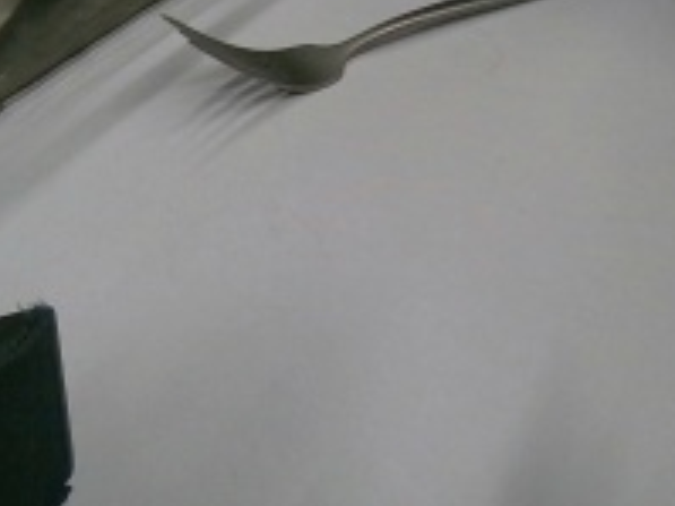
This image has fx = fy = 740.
Nearer to camera: the spot at (578, 470), or the spot at (446, 120)?
=> spot at (578, 470)
What's the distance from my viewpoint to the spot at (425, 273) (centimetres)? A rough figure will do. Leave out the unit.
=> 19
Distance of the spot at (507, 56) from the lens (centimetres)? A rough figure will do. Leave out the unit.
=> 26
How far apart, point to point, are the spot at (249, 256) and the spot at (466, 463) (centimetres)? A rough figure will do. Leave out the unit.
=> 7
Tell me the distance from the viewpoint to the spot at (140, 293). [centimetres] A rough figure will do. Leave out the unit.
=> 18
